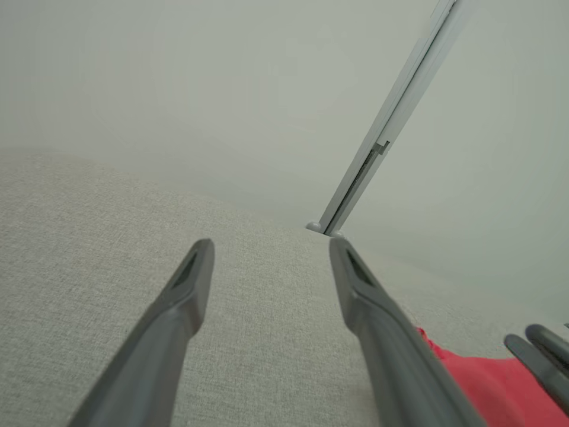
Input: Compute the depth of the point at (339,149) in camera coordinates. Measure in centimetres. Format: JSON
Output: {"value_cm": 68.5}
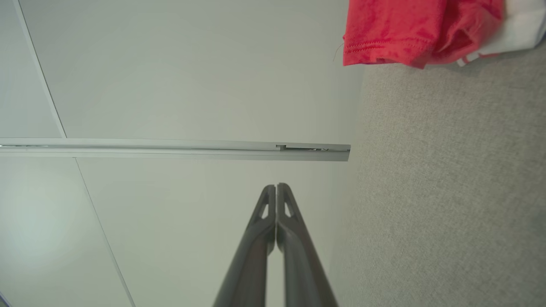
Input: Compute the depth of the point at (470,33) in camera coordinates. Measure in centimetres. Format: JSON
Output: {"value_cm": 11.5}
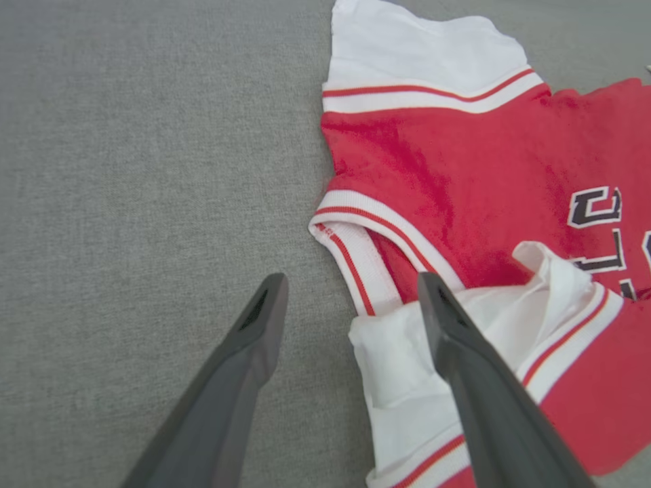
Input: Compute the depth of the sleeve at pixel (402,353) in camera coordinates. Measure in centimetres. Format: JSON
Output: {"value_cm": 11.9}
